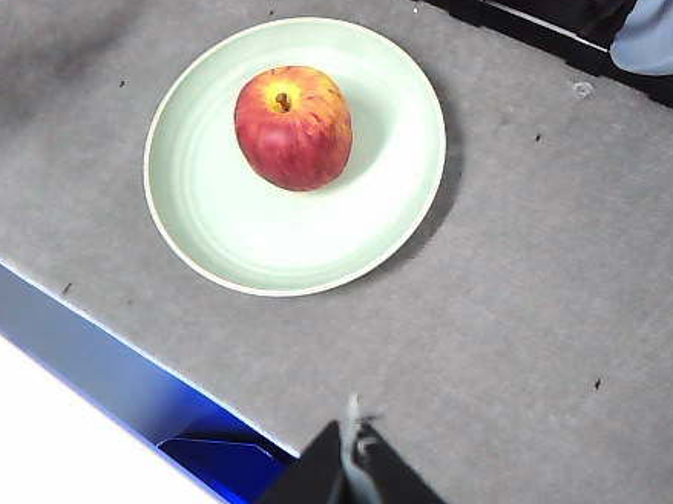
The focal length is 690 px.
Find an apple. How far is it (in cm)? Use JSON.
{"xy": [293, 129], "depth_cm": 40.0}
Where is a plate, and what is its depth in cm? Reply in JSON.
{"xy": [368, 201], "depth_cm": 45.3}
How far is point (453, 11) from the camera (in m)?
0.485
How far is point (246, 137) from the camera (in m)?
0.410
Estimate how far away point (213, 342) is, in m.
0.445
